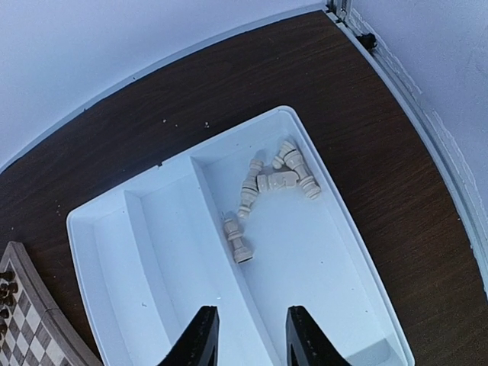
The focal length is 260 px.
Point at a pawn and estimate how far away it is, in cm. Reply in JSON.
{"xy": [249, 192], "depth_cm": 23.8}
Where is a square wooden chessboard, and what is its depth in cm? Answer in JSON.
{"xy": [62, 347], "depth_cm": 21.2}
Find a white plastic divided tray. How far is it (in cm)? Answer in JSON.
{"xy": [151, 251], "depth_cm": 24.6}
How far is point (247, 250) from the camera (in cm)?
22.6
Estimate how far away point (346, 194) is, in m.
0.240
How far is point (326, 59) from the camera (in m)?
0.294
